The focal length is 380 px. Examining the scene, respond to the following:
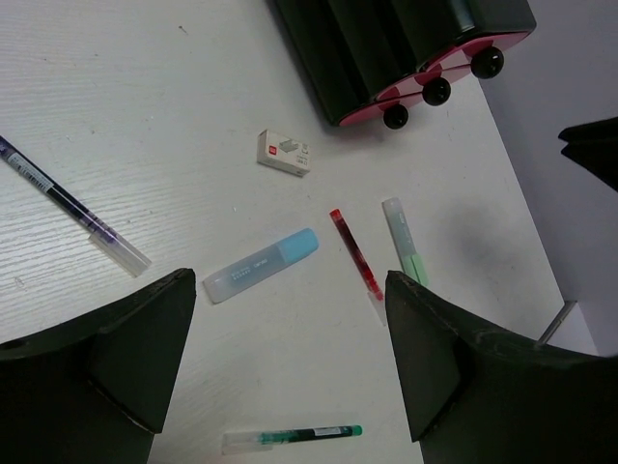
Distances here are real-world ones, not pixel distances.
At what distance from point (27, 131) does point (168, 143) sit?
9.8 centimetres

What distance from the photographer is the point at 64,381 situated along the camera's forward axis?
0.229ft

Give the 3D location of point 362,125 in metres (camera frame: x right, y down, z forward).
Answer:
(0.077, -0.140, 0.481)

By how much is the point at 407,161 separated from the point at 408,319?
44.3cm

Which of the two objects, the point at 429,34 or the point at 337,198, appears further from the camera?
the point at 337,198

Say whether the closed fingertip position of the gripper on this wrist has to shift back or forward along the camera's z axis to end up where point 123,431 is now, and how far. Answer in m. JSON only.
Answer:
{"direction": "back", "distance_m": 0.057}

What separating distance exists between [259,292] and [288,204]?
0.313 ft

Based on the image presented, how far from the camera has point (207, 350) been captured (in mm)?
301

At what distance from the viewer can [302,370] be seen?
1.145 feet

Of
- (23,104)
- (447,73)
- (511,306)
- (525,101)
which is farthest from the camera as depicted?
(525,101)

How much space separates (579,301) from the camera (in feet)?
2.462

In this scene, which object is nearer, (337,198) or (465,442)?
(465,442)

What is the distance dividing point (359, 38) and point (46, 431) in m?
0.373

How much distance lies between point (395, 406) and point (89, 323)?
38.7cm

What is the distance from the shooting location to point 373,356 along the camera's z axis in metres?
0.404

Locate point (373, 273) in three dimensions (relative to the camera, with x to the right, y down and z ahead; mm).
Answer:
(81, 42, 432)

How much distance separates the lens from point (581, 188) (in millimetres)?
691

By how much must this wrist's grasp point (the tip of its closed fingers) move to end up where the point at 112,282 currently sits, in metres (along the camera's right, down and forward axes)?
(-0.131, 0.017, 0.123)

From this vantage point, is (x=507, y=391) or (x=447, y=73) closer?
(x=507, y=391)

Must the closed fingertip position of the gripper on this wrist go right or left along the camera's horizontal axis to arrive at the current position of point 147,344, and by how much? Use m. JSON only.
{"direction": "left", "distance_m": 0.038}

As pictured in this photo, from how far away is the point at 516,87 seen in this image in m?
0.720

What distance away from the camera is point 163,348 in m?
0.118

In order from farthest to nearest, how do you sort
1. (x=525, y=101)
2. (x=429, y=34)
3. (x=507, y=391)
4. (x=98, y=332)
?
(x=525, y=101) → (x=429, y=34) → (x=98, y=332) → (x=507, y=391)

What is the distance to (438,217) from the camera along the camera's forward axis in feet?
1.758

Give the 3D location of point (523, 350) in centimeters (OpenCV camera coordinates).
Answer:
(4.2, 2.2, 7.1)

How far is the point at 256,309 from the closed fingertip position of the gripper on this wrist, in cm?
19.6

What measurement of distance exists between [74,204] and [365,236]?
29.2 centimetres
